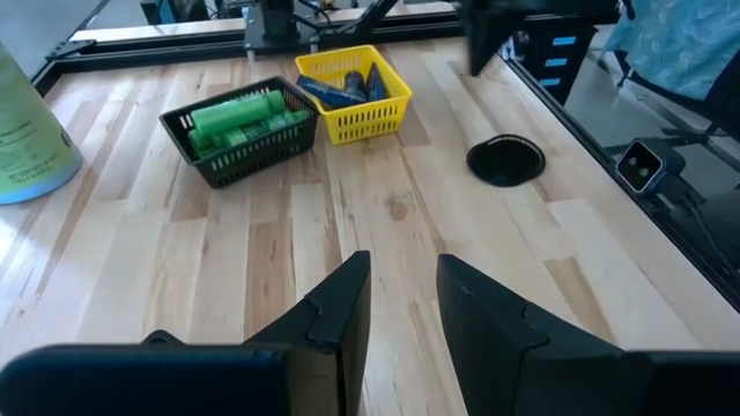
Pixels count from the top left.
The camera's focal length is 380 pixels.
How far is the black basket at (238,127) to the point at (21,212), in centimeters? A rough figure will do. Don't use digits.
twenty-five centimetres
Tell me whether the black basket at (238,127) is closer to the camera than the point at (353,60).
yes
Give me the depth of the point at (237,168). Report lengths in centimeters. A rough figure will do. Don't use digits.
forty-one centimetres
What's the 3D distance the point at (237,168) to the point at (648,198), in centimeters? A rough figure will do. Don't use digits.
forty-three centimetres
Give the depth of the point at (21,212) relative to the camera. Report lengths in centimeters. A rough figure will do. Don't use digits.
forty centimetres
